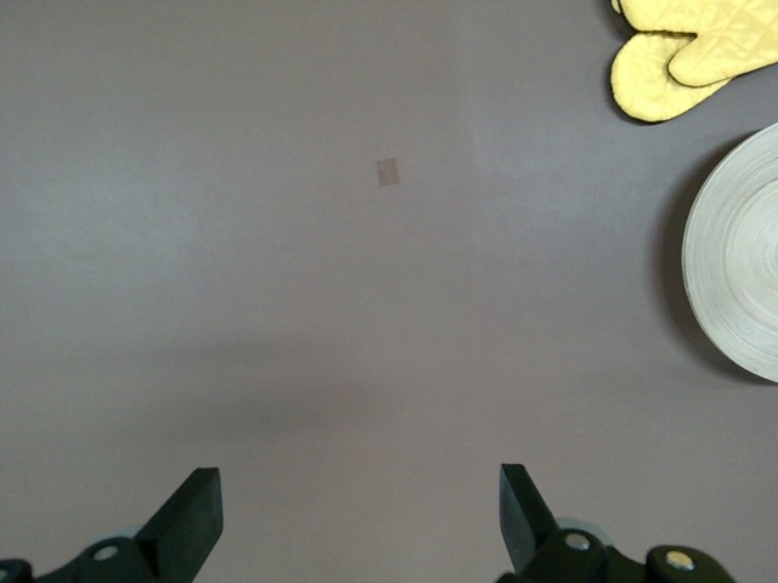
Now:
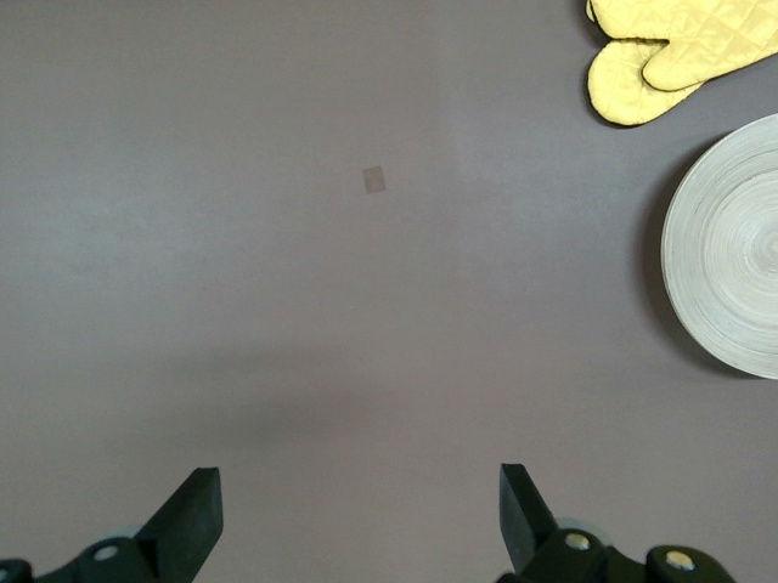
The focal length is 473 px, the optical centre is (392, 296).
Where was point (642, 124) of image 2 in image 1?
[666, 121]
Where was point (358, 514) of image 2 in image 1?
[362, 514]
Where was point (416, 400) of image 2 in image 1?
[425, 399]
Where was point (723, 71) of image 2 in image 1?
[753, 67]
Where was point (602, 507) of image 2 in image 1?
[612, 511]
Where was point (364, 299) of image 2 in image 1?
[374, 294]
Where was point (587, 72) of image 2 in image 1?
[611, 65]
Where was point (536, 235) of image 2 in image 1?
[553, 232]
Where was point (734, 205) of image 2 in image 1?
[758, 207]
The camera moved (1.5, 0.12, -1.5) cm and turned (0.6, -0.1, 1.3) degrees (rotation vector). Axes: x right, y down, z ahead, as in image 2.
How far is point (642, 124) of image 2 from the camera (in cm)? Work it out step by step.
Match in image 1: (666, 121)
Lens distortion: small
With the camera's turn undone = (666, 121) rotated by (-0.6, 0.1, -1.3) degrees = (662, 120)
Parallax in x = 662 − 642 = 20 px
Pixels from centre = 662 − 392 = 270 px
Depth = (focal length × move right − pixels from centre × move ahead) / parallax = (473 × 1.5 − 270 × (-1.5)) / 20 = (709.5 − (-405)) / 20 = 1114.5 / 20 = 55.7 cm
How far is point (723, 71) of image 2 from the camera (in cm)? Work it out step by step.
Match in image 1: (753, 67)
Lens distortion: small
With the camera's turn undone = (753, 67) rotated by (-0.6, 0.1, -1.3) degrees = (747, 65)
Parallax in x = 747 − 723 = 24 px
Pixels from centre = 747 − 392 = 355 px
Depth = (focal length × move right − pixels from centre × move ahead) / parallax = (473 × 1.5 − 355 × (-1.5)) / 24 = (709.5 − (-532.5)) / 24 = 1242 / 24 = 51.8 cm
